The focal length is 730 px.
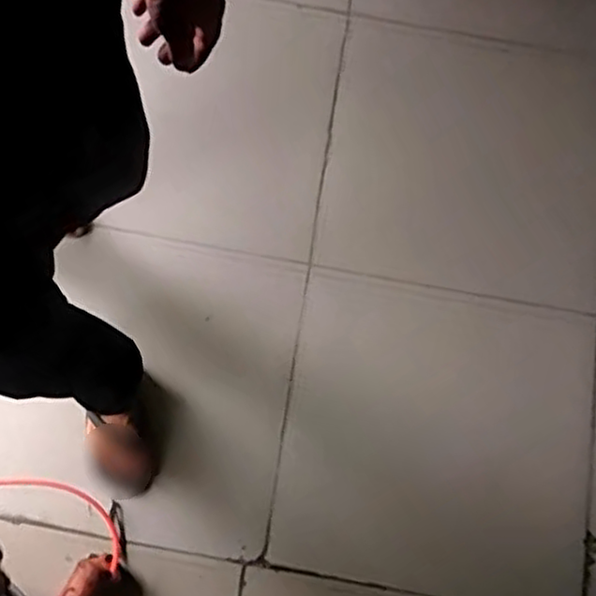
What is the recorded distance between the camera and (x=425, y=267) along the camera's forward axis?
154.8 cm

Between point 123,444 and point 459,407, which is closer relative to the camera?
point 123,444

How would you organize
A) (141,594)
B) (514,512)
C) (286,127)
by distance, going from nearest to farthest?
1. (141,594)
2. (514,512)
3. (286,127)

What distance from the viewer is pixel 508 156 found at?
1.63 meters

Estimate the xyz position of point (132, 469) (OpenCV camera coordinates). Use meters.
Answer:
(-0.308, 0.318, 1.305)

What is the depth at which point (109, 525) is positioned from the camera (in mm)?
1253

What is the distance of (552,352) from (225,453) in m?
0.68

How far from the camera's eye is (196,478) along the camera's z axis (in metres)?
1.32

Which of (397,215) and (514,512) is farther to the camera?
(397,215)

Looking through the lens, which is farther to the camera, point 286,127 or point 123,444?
point 286,127

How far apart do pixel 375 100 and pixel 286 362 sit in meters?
0.60

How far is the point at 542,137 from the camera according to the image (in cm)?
163.5

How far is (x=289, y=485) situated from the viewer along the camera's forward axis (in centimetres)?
136.3

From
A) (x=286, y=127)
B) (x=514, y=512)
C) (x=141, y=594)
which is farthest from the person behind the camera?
(x=286, y=127)

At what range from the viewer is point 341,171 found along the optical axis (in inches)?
61.81

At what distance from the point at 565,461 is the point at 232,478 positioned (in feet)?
2.12

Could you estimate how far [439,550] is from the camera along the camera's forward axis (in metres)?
1.36

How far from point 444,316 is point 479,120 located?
0.44 m

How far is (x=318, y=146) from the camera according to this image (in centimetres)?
157.5

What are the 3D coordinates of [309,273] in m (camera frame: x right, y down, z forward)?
(0.021, -0.048, 1.496)

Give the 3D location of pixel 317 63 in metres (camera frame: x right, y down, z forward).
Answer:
(0.036, -0.495, 1.606)

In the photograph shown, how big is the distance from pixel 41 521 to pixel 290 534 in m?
0.45

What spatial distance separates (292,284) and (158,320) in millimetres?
284
